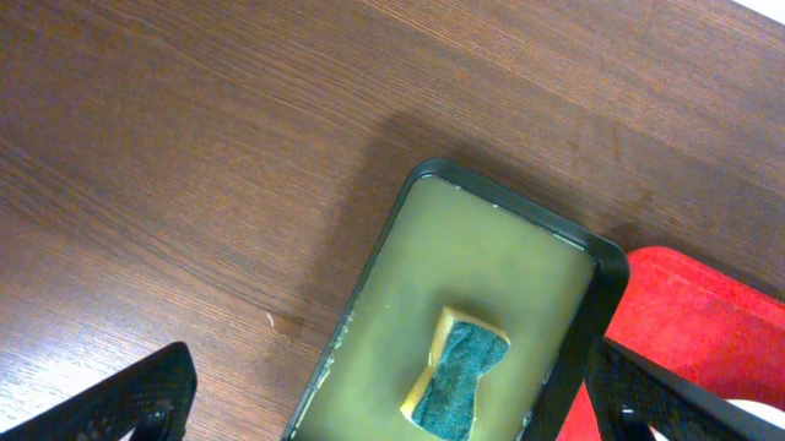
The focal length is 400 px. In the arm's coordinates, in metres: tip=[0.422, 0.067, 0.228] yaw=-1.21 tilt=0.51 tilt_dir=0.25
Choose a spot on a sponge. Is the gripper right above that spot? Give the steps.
Sponge: pixel (470, 344)
Spot straight below the gripper: (375, 276)
Error right in the picture: about 0.073 m
Error up in the picture: about -0.050 m
Picture right, in the arm's axes = (cos(yaw), sin(yaw)) = (cos(-1.21), sin(-1.21)) = (0.353, -0.936)
Picture up, in the arm's axes = (-sin(yaw), cos(yaw)) = (0.936, 0.353)
Move = error right * picture right + error up * picture up = 0.073 * (0.353, -0.936) + (-0.050) * (0.936, 0.353) = (-0.021, -0.086) m
New position = tip + move = (0.422, 0.067) + (-0.021, -0.086) = (0.401, -0.019) m
Distance to move = sqrt((-0.021)^2 + (-0.086)^2) = 0.089 m
Lined up (within 0.02 m)? 0.089 >= 0.02, so no
